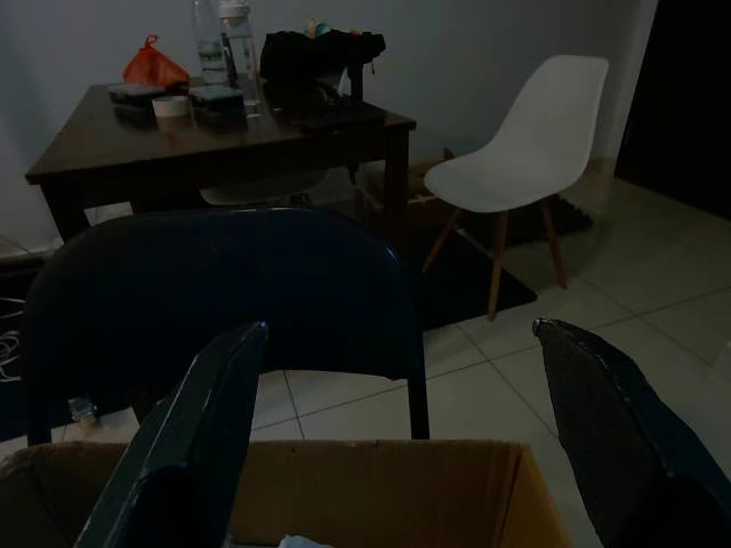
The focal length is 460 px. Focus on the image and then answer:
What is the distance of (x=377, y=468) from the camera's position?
0.46 m

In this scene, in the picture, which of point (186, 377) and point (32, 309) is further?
point (32, 309)

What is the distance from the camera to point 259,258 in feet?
1.71

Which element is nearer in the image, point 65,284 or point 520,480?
point 520,480

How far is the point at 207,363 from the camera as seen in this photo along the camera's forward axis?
0.281 feet

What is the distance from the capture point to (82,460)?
0.46m

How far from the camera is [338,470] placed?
46.0cm

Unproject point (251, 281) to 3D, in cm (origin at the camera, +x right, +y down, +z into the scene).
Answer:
(-12.2, 1.0, 52.4)

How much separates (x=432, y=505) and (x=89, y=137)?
95.0cm

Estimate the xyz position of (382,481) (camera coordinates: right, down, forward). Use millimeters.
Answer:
(20, 205, 464)

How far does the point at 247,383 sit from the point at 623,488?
0.223ft

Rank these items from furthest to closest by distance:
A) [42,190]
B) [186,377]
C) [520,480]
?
[42,190] > [520,480] > [186,377]

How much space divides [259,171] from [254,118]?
214 millimetres

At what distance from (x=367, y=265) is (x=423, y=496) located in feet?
0.80

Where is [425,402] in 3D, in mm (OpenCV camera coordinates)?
(73, 150, 545)

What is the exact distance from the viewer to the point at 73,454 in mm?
455

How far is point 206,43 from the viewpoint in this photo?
1441mm

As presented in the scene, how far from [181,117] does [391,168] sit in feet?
1.68

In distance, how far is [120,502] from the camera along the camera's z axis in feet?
0.20

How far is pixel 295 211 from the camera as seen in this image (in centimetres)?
52.7

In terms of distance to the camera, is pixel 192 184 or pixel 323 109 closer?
pixel 192 184

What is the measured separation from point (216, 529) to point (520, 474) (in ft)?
1.37

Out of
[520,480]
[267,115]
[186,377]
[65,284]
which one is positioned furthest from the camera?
[267,115]
